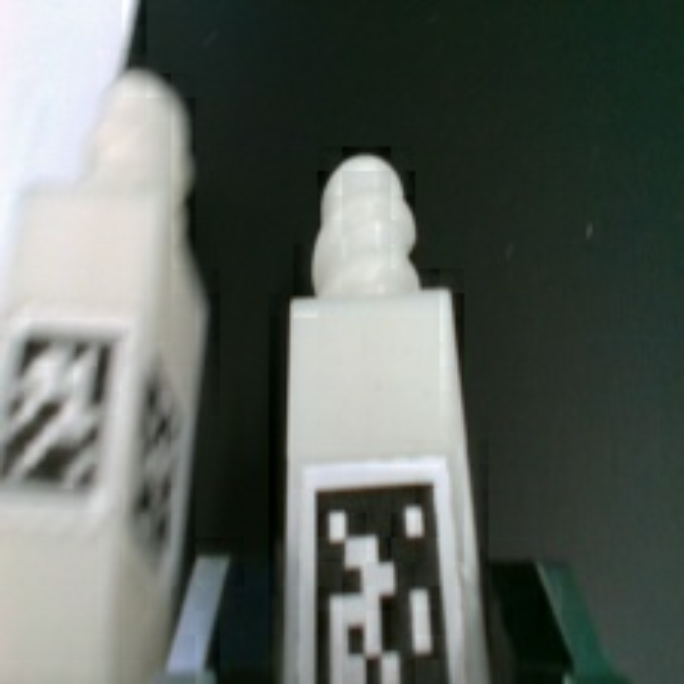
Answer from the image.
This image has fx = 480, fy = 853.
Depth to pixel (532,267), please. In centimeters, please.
12.9 cm
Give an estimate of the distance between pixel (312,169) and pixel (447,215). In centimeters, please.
3.9 cm
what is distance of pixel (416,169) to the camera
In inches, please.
5.5 in
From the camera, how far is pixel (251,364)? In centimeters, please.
12.0 cm
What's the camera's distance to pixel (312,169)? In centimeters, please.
14.0 cm
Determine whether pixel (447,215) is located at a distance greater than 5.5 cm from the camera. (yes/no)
Yes
